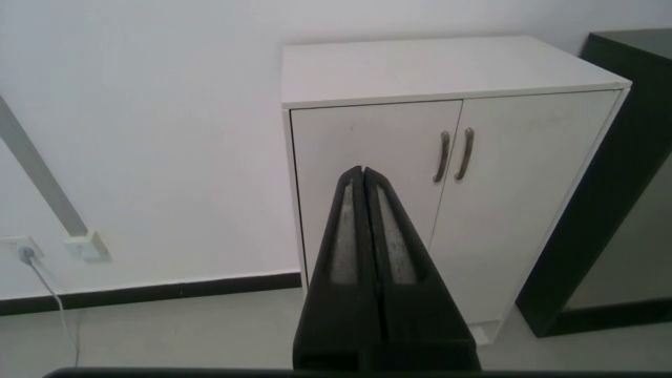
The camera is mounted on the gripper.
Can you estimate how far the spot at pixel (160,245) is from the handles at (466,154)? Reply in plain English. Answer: Straight-line distance, the handles at (466,154) to the spot at pixel (160,245): 29.9 in.
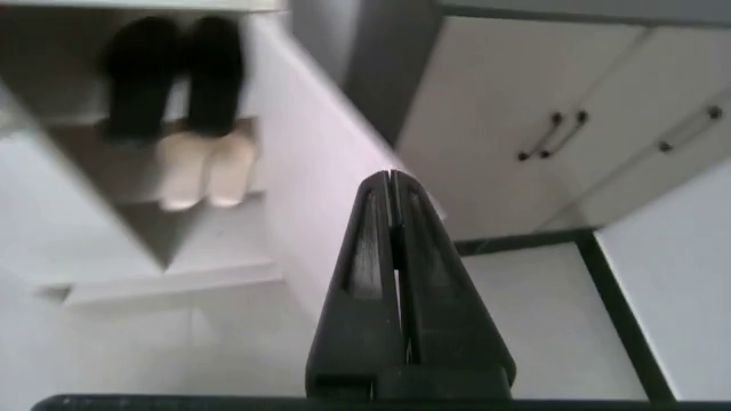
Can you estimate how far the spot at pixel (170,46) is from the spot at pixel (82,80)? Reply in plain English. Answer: Straight-line distance, the spot at pixel (82,80) to the spot at pixel (170,46): 5.0 in.
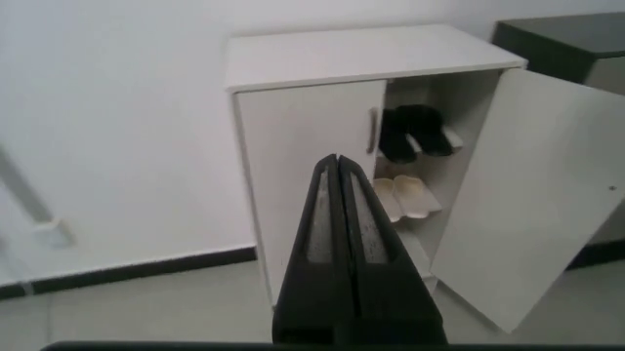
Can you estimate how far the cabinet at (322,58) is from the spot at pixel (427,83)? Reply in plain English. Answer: Straight-line distance, the spot at pixel (427,83) to the cabinet at (322,58): 15.2 in.
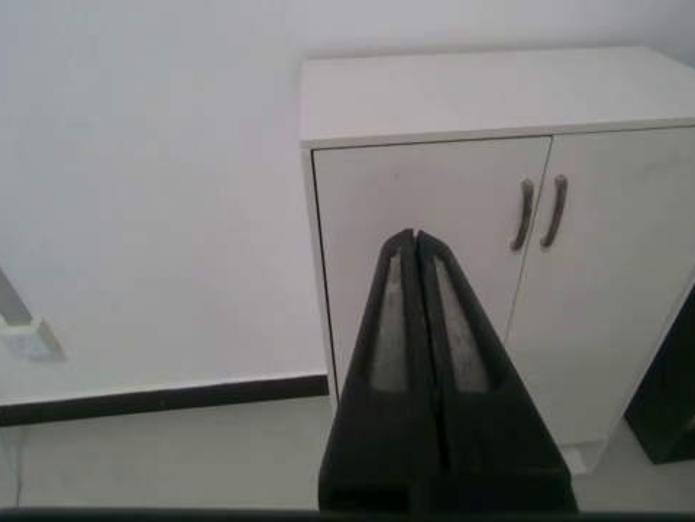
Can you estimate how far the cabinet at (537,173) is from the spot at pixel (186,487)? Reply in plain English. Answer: Straight-line distance, the spot at pixel (186,487) to the cabinet at (537,173): 32.9 in.
